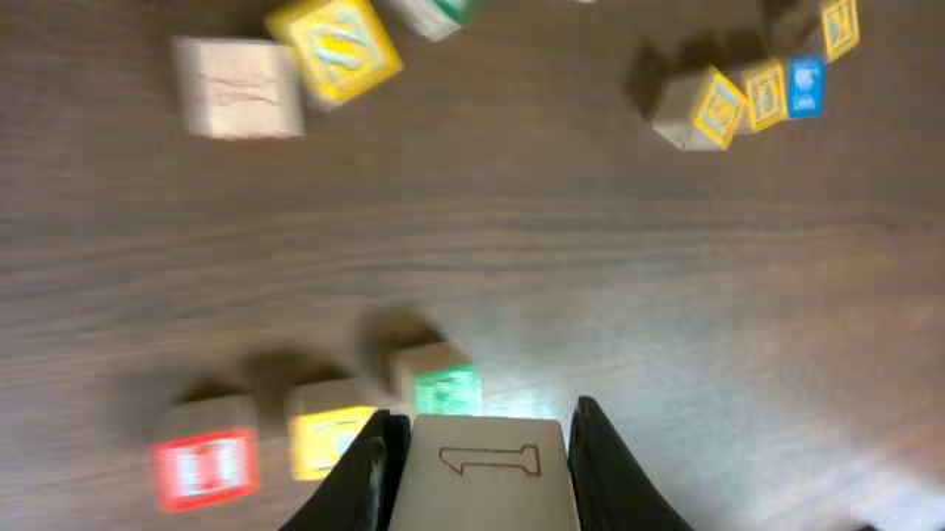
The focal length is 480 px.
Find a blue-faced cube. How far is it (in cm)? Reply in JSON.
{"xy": [805, 67], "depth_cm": 27.3}
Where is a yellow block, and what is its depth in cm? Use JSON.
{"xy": [327, 429], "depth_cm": 20.0}
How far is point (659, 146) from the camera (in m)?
0.279
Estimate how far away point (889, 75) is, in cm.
35.7
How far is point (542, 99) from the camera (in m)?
0.243
